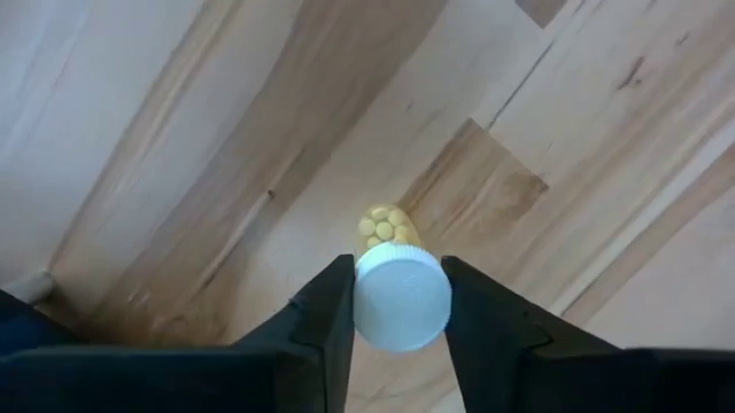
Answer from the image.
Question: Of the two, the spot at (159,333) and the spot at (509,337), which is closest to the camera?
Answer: the spot at (509,337)

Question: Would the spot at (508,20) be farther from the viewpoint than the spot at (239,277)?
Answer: no

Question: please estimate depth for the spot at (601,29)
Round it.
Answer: 13 cm

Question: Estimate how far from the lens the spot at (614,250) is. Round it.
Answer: 16 cm

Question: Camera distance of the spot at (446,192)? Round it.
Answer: 15 cm

